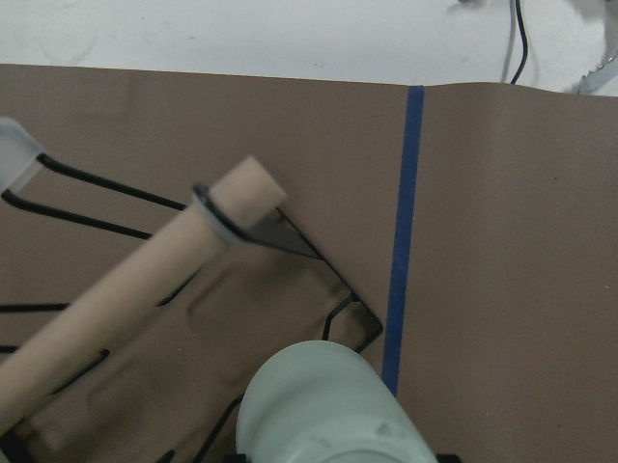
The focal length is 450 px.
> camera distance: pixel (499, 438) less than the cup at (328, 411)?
no
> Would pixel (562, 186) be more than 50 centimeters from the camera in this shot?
no
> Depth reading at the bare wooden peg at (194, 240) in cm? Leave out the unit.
10.8
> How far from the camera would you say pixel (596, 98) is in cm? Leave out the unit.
27.3
